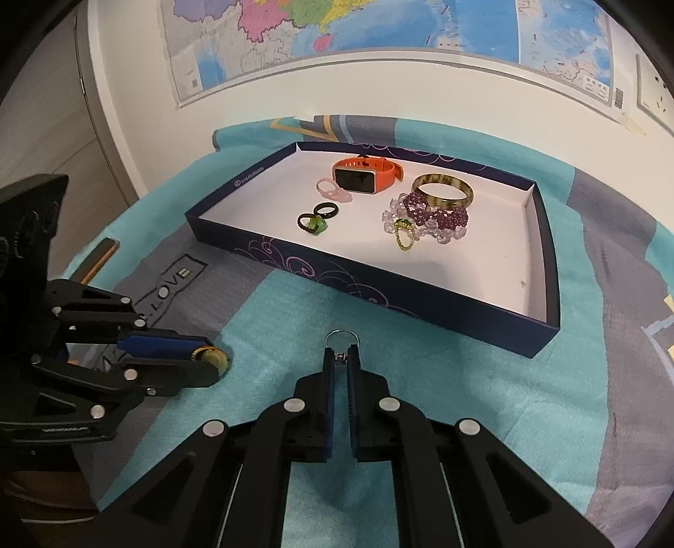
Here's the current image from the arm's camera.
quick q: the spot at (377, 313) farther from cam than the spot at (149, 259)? no
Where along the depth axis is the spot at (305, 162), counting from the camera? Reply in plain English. It's roughly 30.5 cm from the lens.
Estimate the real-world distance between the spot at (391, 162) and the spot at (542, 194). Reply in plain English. Around 20.6 cm.
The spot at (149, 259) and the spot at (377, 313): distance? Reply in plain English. Best guess: 24.3 cm.
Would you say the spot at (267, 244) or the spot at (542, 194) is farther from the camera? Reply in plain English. the spot at (542, 194)
